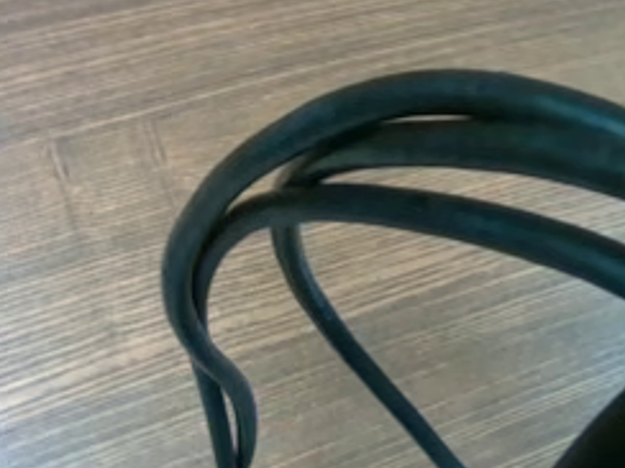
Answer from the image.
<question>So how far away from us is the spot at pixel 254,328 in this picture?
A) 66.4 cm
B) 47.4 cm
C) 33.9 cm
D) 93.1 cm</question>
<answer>C)</answer>
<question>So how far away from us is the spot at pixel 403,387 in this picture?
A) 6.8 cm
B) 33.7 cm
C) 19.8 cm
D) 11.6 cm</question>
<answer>B)</answer>
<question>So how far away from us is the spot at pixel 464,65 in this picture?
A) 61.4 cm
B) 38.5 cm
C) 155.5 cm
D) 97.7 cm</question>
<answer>B)</answer>
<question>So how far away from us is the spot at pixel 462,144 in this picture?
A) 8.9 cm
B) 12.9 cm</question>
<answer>A)</answer>
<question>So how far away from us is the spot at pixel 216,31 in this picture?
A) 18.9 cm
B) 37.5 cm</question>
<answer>B)</answer>
